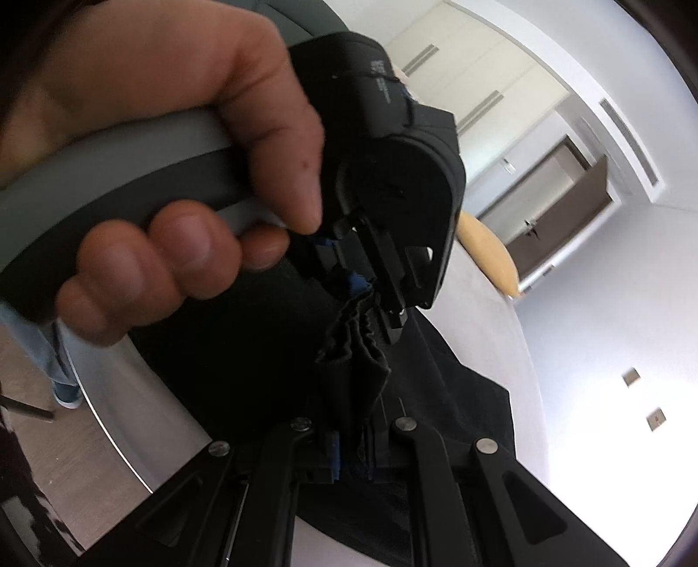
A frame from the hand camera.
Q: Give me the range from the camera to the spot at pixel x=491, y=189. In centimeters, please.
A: The camera is 228.9cm from the spot at pixel x=491, y=189.
